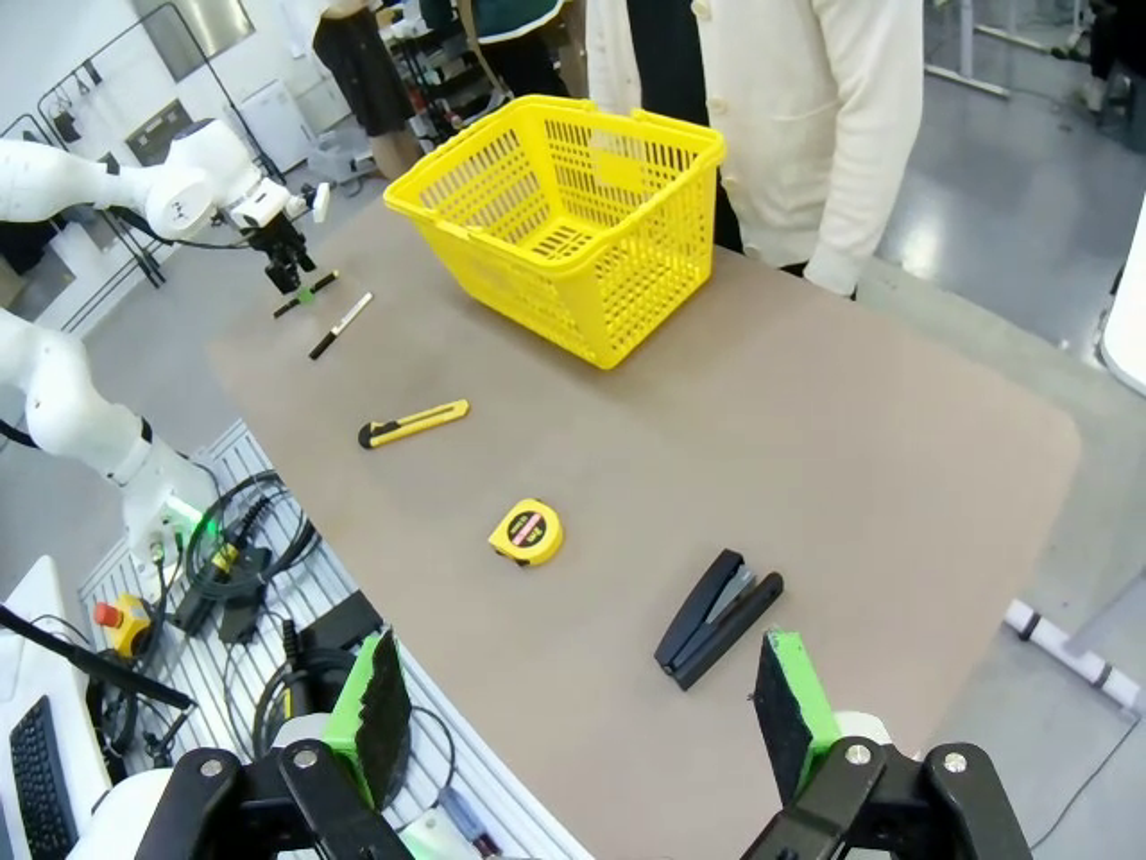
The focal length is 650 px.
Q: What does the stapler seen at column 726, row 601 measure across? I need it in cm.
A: Probably around 5.1 centimeters.
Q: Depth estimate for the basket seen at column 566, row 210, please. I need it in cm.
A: I'd estimate 88.9 centimeters.
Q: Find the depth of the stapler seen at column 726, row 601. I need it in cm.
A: Roughly 51.1 centimeters from the viewpoint.
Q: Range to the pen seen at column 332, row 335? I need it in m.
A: It's roughly 0.912 meters from the lens.
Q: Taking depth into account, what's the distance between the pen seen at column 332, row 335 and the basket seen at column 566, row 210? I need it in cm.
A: ~39.0 centimeters
